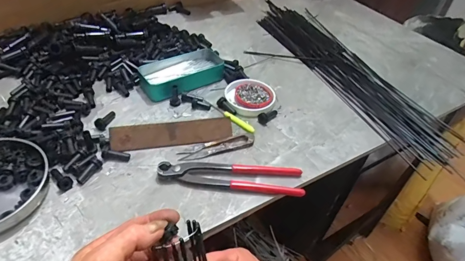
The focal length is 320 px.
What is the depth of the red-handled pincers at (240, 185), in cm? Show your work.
Edge pixels: (157, 168), (300, 176)
Physical span parallel to the image plane ≈ 19.6 cm
Apparent span = √((300 - 157)² + (176 - 168)²) = 143 px
Distance from the camera = focal length · physical span / apparent span = 320 · 19.6 / 143 = 43.9 cm
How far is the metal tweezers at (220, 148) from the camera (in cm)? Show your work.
Edge pixels: (178, 159), (254, 140)
Physical span parallel to the image plane ≈ 11.8 cm
Apparent span = √((254 - 178)² + (159 - 140)²) = 78 px
Distance from the camera = focal length · physical span / apparent span = 320 · 11.8 / 78 = 48.4 cm
